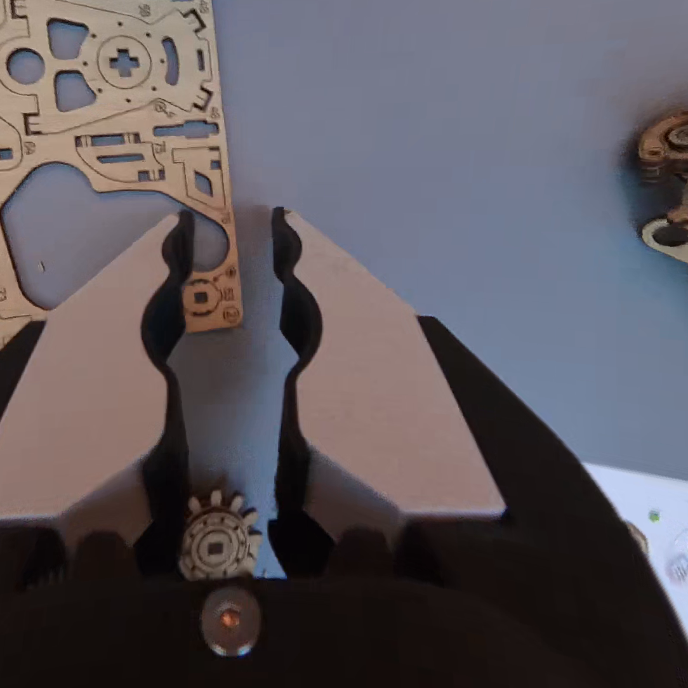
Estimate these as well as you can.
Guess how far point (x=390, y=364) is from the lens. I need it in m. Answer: Depth: 0.091 m.
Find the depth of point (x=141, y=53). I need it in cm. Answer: Estimated at 12.8 cm.
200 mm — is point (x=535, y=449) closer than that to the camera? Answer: Yes
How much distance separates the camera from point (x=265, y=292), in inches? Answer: Somewhere near 6.2 in.
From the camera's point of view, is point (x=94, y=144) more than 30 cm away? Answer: No
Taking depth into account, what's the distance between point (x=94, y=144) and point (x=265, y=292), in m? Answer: roughly 0.068 m
